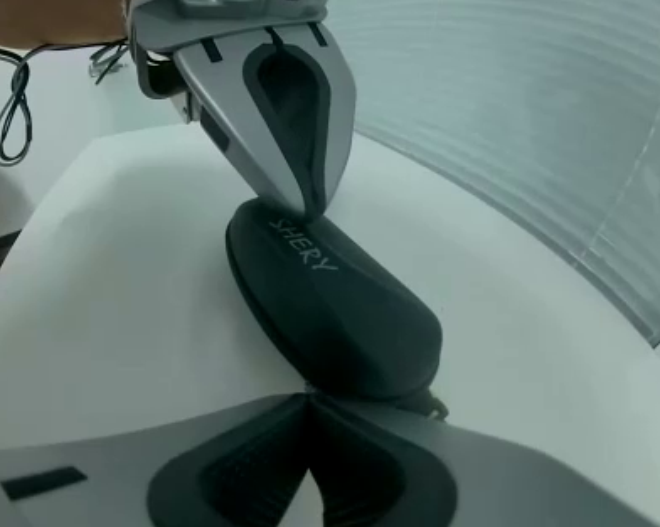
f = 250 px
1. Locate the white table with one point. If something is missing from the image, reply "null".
column 85, row 297
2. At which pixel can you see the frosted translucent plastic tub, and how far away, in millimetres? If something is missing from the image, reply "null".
null
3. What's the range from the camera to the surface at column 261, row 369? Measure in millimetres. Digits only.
117
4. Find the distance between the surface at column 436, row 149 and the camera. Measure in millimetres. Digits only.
417
